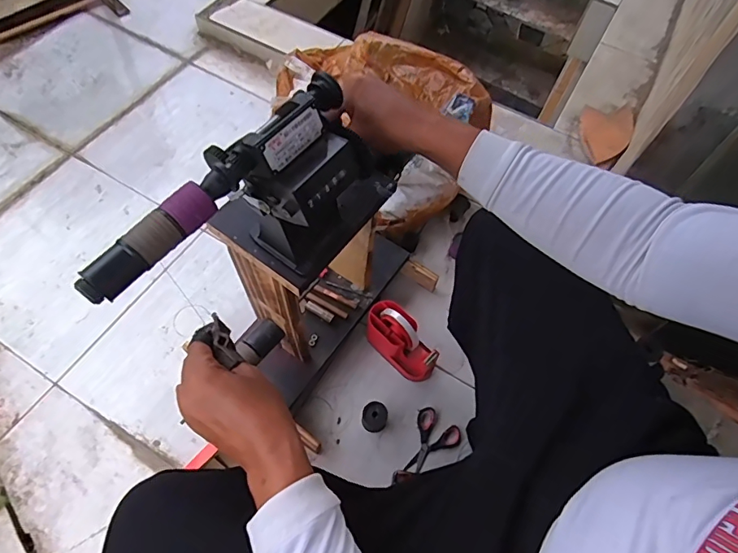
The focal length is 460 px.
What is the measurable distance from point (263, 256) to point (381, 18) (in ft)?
5.728

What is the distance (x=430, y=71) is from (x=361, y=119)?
0.566 m

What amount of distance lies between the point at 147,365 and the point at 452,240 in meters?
0.649

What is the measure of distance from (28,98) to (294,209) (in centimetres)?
117.9

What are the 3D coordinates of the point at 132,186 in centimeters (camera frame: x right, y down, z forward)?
(-54.5, -20.6, 106.9)

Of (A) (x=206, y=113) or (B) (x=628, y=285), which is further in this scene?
(A) (x=206, y=113)

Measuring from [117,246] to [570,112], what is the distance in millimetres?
1145

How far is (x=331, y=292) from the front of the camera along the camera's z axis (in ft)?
2.877

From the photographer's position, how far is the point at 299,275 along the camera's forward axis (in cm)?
53.2

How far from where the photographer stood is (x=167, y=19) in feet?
4.487

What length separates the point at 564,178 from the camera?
0.446m

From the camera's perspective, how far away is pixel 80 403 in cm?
83.0

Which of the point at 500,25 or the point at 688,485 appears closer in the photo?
the point at 688,485

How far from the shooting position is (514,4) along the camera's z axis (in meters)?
2.220

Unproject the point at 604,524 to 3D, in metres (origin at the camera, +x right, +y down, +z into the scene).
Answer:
(0.193, 0.203, 0.381)

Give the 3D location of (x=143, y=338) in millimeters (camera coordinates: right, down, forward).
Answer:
(-433, 119, 893)

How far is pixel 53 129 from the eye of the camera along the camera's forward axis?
1.156 m

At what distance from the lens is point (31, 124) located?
1.151 metres

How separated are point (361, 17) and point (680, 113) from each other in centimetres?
146.5

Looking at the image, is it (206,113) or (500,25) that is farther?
(500,25)

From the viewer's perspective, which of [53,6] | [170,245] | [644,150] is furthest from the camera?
[53,6]

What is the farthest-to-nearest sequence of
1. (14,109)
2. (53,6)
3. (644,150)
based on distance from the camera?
(53,6), (14,109), (644,150)

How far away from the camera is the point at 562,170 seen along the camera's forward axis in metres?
0.448
